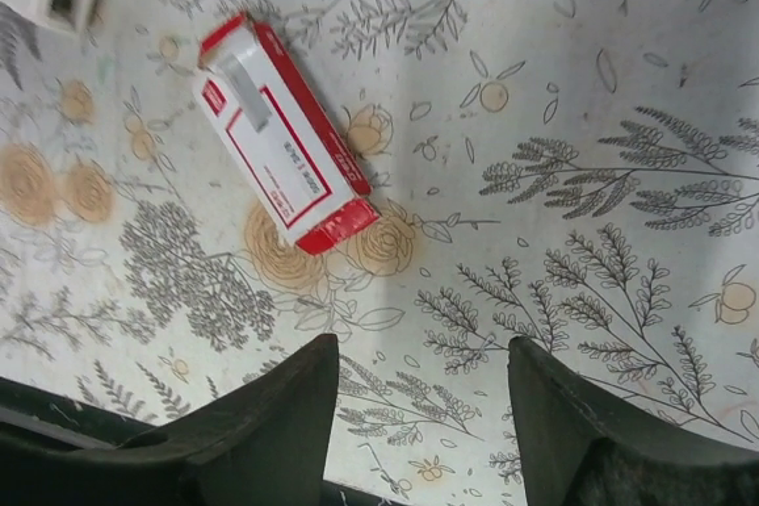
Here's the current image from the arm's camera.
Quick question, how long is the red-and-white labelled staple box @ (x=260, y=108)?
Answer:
82 mm
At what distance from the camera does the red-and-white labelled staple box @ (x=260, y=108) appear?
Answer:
176 mm
